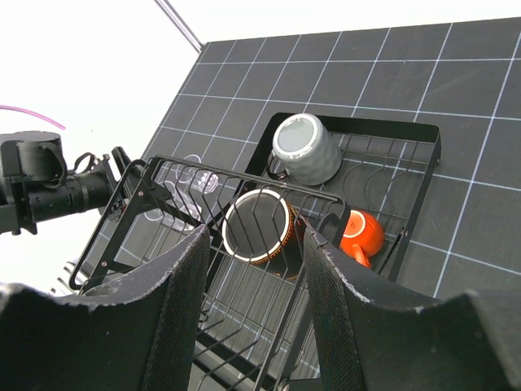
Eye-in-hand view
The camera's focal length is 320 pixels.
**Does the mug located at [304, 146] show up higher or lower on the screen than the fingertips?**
higher

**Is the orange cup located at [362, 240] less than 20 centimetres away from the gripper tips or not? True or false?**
false

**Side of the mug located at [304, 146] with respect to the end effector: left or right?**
right

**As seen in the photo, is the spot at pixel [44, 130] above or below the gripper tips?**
above

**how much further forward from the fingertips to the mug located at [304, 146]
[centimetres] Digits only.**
27.2

